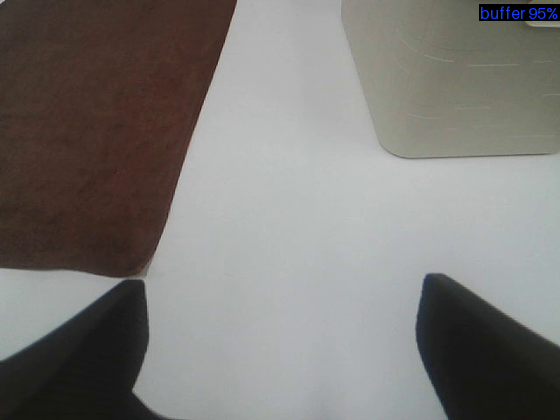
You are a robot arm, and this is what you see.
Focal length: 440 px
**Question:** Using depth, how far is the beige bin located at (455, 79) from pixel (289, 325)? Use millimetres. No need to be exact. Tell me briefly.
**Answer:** Best guess: 249 millimeters.

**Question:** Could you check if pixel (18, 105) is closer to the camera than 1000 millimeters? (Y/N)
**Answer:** Y

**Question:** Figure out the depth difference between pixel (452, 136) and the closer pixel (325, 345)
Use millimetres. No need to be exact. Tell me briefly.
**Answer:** 98 millimeters more distance.

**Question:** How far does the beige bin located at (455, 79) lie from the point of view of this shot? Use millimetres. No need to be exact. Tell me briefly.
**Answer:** I'd estimate 377 millimeters.

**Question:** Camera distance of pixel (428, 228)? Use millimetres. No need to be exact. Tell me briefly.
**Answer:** I'd say 408 millimeters.

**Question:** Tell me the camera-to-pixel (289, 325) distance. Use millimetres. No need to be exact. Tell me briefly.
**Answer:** Depth: 346 millimeters.

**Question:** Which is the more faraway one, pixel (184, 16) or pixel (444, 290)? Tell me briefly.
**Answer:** Pixel (184, 16) is deeper.

